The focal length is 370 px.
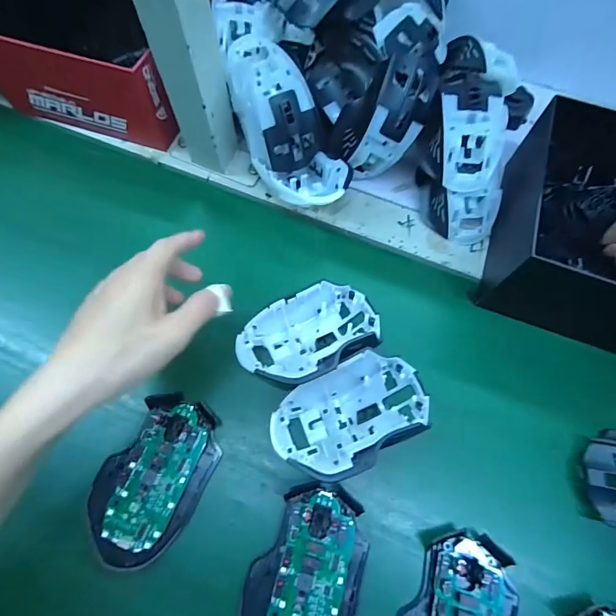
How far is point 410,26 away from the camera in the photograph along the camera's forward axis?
32.4cm

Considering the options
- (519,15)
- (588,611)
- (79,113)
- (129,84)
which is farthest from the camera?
(519,15)

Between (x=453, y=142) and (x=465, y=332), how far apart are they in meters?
0.17

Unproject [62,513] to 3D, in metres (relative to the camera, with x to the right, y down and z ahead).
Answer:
(-0.176, 0.147, 0.263)

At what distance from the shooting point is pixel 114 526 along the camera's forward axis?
0.843 ft

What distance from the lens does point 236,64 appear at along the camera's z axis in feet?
1.04

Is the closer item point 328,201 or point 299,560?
point 299,560

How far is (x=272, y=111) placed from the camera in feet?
1.05

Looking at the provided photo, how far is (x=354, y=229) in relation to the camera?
364 millimetres

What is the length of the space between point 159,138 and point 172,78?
96mm

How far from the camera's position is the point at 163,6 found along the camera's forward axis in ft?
0.79

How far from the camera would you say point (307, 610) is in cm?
24.3

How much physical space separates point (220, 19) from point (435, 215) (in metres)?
0.26

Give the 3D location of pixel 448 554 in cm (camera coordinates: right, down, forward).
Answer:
(9.8, 17.3, 25.9)

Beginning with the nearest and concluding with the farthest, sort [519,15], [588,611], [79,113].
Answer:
[588,611], [79,113], [519,15]

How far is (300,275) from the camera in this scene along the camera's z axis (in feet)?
1.16

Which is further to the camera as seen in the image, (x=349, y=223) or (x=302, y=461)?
(x=349, y=223)

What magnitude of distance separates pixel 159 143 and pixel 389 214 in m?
0.25

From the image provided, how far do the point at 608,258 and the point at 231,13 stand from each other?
15.77 inches

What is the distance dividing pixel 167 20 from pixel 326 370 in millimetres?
264

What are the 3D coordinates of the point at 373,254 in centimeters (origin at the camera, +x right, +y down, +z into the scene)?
(6.5, -5.2, 36.1)

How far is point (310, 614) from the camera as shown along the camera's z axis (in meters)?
0.24

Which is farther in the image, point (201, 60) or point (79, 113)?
point (79, 113)
